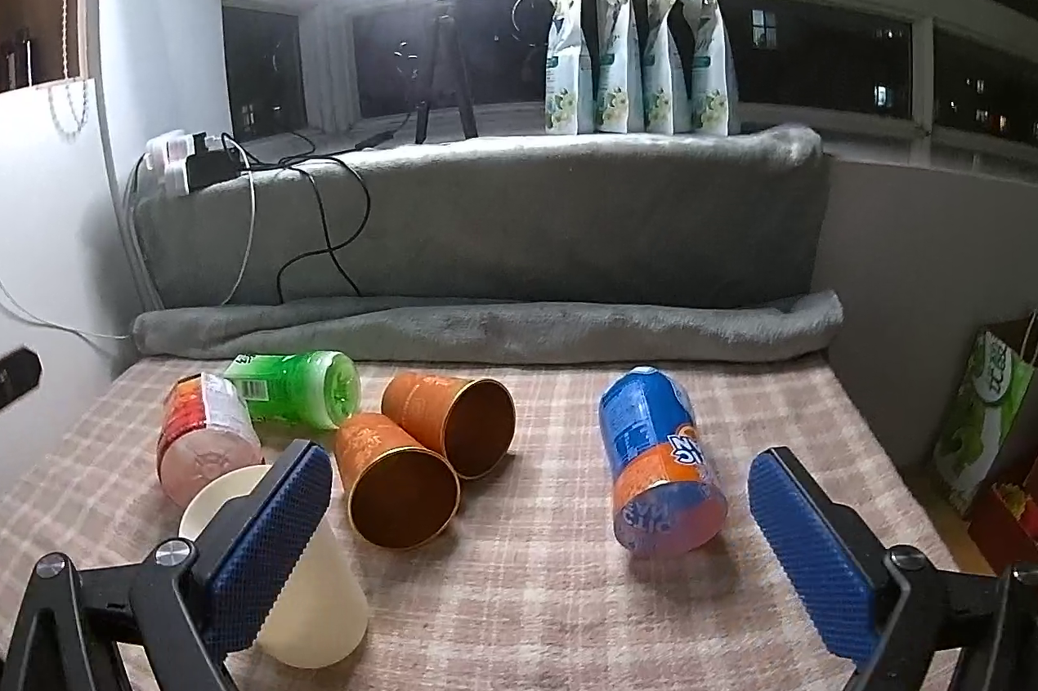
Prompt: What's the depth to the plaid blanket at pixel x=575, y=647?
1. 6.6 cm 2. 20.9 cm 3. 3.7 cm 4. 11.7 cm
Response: 2. 20.9 cm

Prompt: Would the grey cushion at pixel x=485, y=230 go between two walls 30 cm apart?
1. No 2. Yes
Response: 2. Yes

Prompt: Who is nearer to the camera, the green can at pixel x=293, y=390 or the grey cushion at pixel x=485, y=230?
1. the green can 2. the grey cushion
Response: 1. the green can

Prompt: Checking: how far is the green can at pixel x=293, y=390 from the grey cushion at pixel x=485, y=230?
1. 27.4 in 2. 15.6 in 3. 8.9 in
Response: 3. 8.9 in

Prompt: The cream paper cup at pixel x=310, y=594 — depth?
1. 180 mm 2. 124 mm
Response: 1. 180 mm

